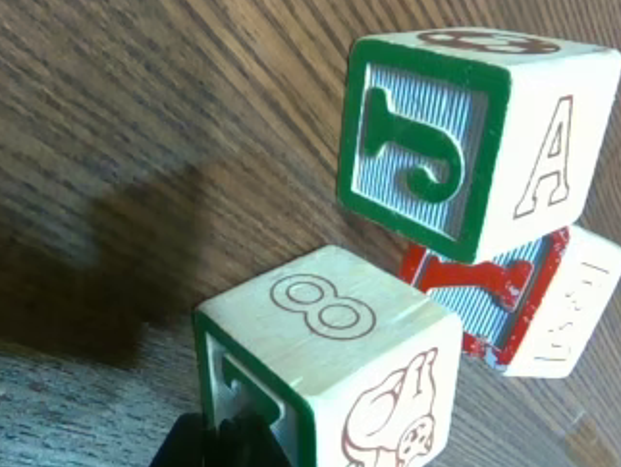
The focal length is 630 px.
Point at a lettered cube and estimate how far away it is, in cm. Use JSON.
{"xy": [326, 340], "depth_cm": 9.2}
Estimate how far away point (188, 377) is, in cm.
10.8
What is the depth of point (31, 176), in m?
0.08
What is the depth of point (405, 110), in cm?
9.7
